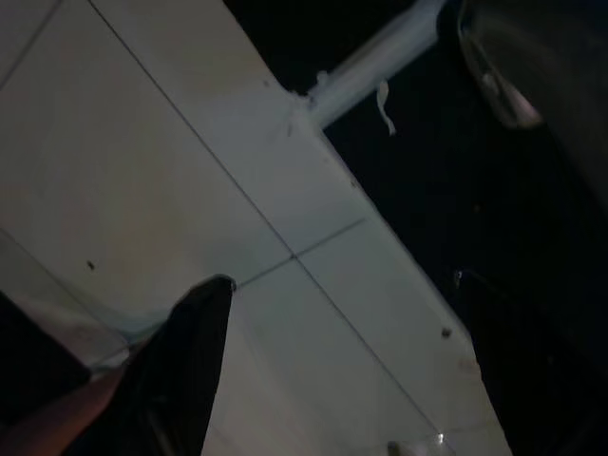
> How much more remote from the camera is the surface at (x=304, y=276) than the surface at (x=226, y=97), in m? Reply in plain English.
The surface at (x=304, y=276) is more remote from the camera than the surface at (x=226, y=97) by 0.146 m.
> how far away is the surface at (x=380, y=194) from the camera in this shot
Give it in m. Reply in plain English.
The distance from the camera to the surface at (x=380, y=194) is 0.652 m.
> How much is the distance from the surface at (x=304, y=276) to the surface at (x=226, y=97), in m? Reply in plain English.
Straight-line distance, the surface at (x=304, y=276) to the surface at (x=226, y=97): 0.381 m.
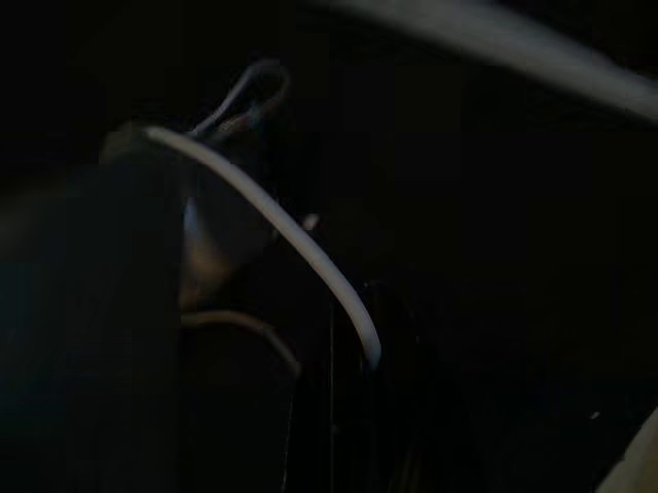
> How much more remote from the camera is the surface at (x=19, y=390) than the surface at (x=344, y=288), in m? Reply in plain English.
The surface at (x=19, y=390) is more remote from the camera than the surface at (x=344, y=288) by 0.038 m.
> how far away is the surface at (x=388, y=378) from the camera in this shot
Give it in m. Reply in plain English.
The distance from the camera to the surface at (x=388, y=378) is 0.072 m.
> How much is the distance from the surface at (x=344, y=288) to the surface at (x=19, y=390), in m? Reply in plain English.
Straight-line distance, the surface at (x=344, y=288) to the surface at (x=19, y=390): 0.106 m.
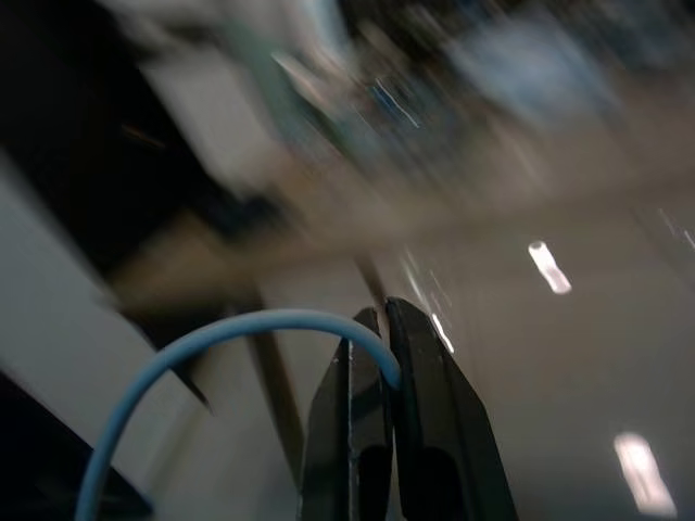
> how far away is the surface at (x=383, y=430) from the camera in this shot
Give it in m. Reply in plain English.
The distance from the camera to the surface at (x=383, y=430) is 0.071 m.
> How much is the distance from the surface at (x=326, y=408) to the surface at (x=460, y=421), in m? Reply in plain English.
Straight-line distance, the surface at (x=326, y=408) to the surface at (x=460, y=421): 0.022 m.
